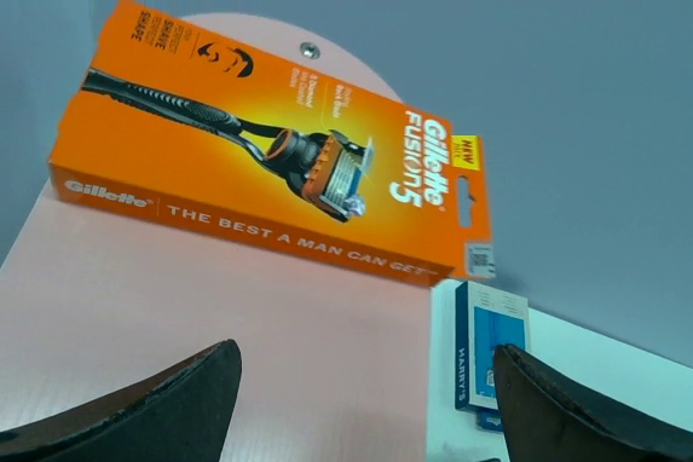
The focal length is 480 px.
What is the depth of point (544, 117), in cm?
47.3
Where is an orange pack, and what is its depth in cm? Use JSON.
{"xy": [191, 130], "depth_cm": 18.4}
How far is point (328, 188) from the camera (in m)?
0.201
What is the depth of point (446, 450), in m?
0.611
